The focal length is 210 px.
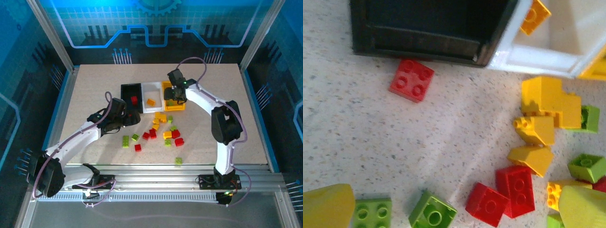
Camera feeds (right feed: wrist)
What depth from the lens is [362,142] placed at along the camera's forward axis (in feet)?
0.61

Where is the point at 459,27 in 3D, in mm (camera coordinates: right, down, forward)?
(6, -92, 223)

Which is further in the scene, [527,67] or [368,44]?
[527,67]

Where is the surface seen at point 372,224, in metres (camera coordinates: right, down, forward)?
(-0.070, 0.095, 0.175)

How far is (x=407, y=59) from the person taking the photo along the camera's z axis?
0.600 ft

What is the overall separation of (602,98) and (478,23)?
0.771 feet

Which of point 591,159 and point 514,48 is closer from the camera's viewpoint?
point 514,48

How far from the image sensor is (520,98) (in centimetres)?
25.3

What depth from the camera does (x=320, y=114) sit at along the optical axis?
0.17 metres

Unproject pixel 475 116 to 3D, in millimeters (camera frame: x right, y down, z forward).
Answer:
(23, 3, 229)

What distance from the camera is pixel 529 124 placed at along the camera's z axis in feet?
0.73

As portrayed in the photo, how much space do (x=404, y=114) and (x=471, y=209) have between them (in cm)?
11.4

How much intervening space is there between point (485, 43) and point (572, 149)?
20.0cm

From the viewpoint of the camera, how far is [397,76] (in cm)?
18.2

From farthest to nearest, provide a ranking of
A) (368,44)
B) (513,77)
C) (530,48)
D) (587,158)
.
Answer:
(587,158)
(513,77)
(530,48)
(368,44)

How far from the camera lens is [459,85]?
8.82 inches

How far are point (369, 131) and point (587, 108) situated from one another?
0.826 ft

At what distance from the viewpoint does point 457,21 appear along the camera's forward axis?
223mm

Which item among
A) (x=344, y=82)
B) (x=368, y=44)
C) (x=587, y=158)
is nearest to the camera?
(x=368, y=44)

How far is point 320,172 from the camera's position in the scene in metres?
0.17

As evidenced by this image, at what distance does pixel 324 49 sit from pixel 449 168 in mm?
159

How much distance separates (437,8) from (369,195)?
0.19 metres

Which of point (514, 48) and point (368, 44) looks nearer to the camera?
point (368, 44)
